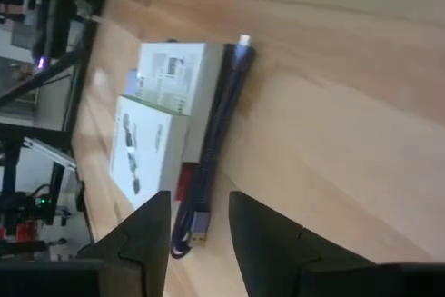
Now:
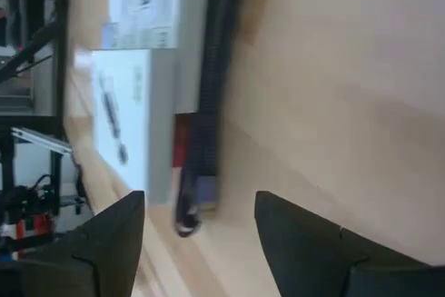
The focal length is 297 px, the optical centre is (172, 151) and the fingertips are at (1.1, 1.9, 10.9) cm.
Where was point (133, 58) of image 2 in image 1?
[158, 118]
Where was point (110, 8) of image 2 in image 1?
[139, 65]
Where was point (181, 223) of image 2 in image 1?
[174, 247]
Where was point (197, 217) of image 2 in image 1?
[189, 244]
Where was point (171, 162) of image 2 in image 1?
[174, 197]
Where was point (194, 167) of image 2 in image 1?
[192, 203]
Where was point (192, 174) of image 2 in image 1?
[190, 208]
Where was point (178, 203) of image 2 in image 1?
[175, 230]
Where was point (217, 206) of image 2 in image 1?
[206, 237]
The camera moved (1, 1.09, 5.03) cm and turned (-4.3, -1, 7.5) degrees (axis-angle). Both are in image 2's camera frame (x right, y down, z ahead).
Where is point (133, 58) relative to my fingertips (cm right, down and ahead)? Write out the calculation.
Same point in image 1: (158, 118)
Lens distortion: small
Without the rotation = (158, 118) rotated by (4.3, 1, -7.5) degrees = (157, 97)
Parallax in y = 97 - 58 = 39 px
Pixels from centre = 97 - 151 = -54 px
Depth = (focal length · move down - pixels from centre · move ahead) / parallax = (297 · 1.09 - (-54) · 5.03) / 39 = (323.73 - (-271.62)) / 39 = 595.35 / 39 = 15.3 cm
Right of the camera = (x - centre x) · depth / focal length = (133 - 172) · 15.3 / 297 = -2.0 cm
Down from the camera = (y - centre y) · depth / focal length = (58 - 151) · 15.3 / 297 = -4.8 cm
Offset = (right, down, depth) - fingertips = (-2.0, -4.8, 15.3) - (1.1, 1.9, 10.9) = (-3.1, -6.7, 4.4) cm
Between the fingers? no
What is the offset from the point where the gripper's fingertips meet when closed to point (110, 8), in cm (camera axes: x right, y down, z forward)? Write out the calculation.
Same point in image 1: (139, 65)
Lens distortion: small
Without the rotation = (139, 65) rotated by (4.3, 1, -7.5) degrees = (131, 45)
Parallax in y = 45 - 8 = 37 px
Pixels from centre = 45 - 151 = -106 px
Depth = (focal length · move down - pixels from centre · move ahead) / parallax = (297 · 1.09 - (-106) · 5.03) / 37 = (323.73 - (-533.18)) / 37 = 856.91 / 37 = 23.2 cm
Right of the camera = (x - centre x) · depth / focal length = (110 - 172) · 23.2 / 297 = -4.8 cm
Down from the camera = (y - centre y) · depth / focal length = (8 - 151) · 23.2 / 297 = -11.2 cm
Offset = (right, down, depth) - fingertips = (-4.8, -11.2, 23.2) - (1.1, 1.9, 10.9) = (-5.9, -13.1, 12.3) cm
Between the fingers? no
